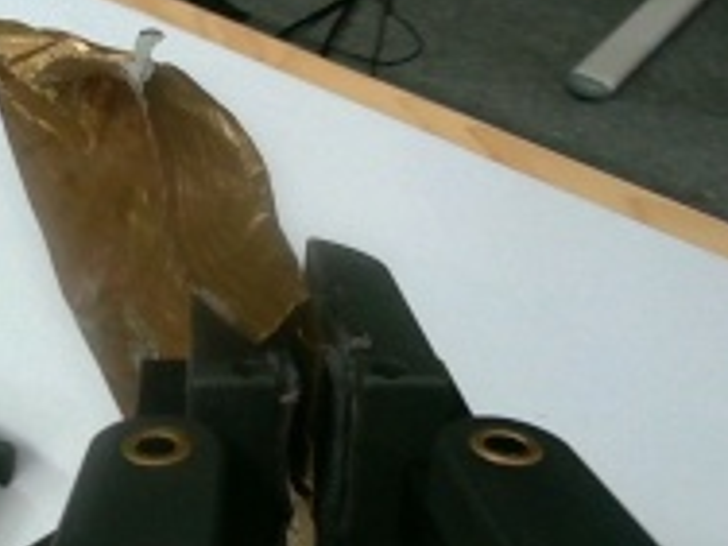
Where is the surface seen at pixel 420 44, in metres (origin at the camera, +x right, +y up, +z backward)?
(0.091, 0.400, -1.522)

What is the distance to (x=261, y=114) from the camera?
15.39 inches

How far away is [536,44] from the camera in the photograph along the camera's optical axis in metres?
1.53

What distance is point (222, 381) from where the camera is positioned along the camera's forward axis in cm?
7.8

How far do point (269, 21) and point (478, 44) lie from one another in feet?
1.22

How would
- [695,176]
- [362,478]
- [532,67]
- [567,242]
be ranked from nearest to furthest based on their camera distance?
[362,478]
[567,242]
[695,176]
[532,67]

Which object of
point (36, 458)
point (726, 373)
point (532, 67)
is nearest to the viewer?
point (36, 458)

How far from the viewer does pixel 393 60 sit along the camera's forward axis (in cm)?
148.6

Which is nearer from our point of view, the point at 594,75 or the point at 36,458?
the point at 36,458

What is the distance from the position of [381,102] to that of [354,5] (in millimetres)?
1254

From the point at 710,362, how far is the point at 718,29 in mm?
1407

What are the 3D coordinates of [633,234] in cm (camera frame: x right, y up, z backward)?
(10.0, 1.5, -34.7)

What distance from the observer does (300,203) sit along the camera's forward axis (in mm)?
353

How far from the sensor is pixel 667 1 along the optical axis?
155.2cm

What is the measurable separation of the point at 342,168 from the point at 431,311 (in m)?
0.08

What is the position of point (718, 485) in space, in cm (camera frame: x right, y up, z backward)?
(10.5, -6.5, -28.0)

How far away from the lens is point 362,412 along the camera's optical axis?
79mm

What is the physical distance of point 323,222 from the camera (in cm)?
34.5

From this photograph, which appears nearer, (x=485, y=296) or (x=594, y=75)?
(x=485, y=296)

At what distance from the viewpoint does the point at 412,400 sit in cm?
8.0

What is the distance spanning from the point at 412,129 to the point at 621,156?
1032mm

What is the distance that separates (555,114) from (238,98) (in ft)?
3.55

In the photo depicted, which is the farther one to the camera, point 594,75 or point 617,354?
point 594,75
